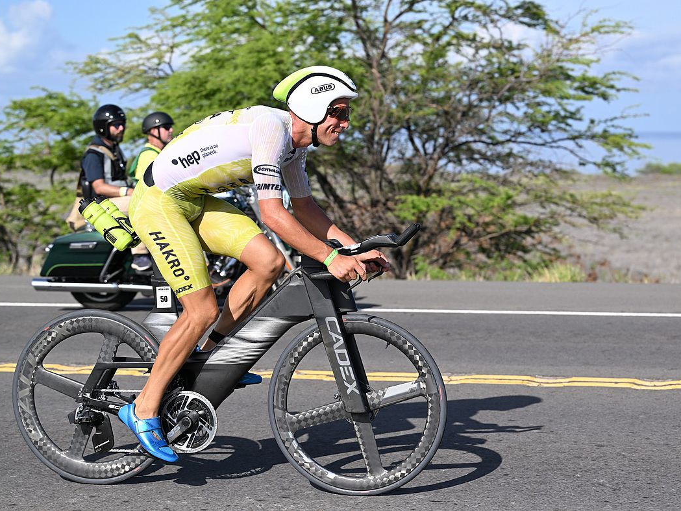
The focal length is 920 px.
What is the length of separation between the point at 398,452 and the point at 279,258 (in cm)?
122

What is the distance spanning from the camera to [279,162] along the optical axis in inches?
163

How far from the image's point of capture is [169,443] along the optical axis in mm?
4399

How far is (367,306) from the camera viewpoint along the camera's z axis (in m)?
10.4

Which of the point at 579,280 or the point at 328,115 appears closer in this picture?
the point at 328,115

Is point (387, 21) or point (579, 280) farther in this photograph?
point (387, 21)

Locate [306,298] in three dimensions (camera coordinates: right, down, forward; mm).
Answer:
(-161, 201, 4319)

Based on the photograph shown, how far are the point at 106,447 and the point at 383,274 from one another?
1218 centimetres

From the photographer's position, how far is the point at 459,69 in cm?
1733

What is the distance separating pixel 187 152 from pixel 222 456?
1.72 m

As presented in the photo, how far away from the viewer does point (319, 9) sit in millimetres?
17247

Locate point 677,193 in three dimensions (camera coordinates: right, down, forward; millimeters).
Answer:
(20965, -3838, 57531)

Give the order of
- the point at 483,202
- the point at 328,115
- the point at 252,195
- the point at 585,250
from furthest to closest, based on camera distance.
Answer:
the point at 585,250
the point at 483,202
the point at 252,195
the point at 328,115

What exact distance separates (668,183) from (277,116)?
223 ft

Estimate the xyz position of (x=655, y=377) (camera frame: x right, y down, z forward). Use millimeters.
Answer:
(2362, 916, 6935)

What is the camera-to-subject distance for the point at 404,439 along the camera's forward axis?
5.23 m

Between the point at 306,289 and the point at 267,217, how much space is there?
1.39ft

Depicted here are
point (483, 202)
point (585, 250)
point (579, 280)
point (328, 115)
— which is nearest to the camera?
point (328, 115)

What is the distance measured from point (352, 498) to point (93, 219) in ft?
6.02

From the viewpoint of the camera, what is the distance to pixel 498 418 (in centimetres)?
584

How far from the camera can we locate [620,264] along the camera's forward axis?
26682mm

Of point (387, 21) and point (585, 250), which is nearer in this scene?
point (387, 21)

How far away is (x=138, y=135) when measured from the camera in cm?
1795
